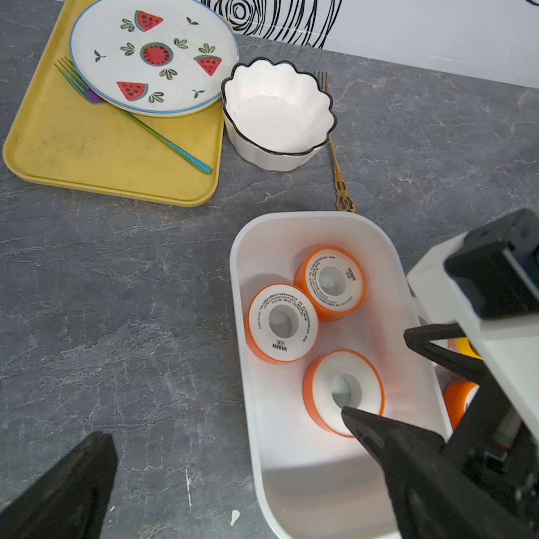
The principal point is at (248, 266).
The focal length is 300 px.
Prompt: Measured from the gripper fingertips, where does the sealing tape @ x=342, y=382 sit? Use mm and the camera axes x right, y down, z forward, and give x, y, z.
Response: (92, 51, 201)

